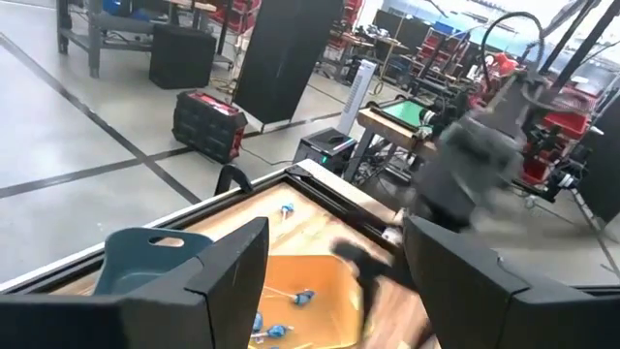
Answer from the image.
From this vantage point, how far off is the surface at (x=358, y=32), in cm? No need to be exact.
454 centimeters.
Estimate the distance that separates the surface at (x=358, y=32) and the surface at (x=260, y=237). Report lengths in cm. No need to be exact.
498 centimeters.
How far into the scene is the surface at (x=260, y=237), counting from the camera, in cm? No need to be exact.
9 centimeters.
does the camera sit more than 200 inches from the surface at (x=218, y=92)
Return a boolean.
False
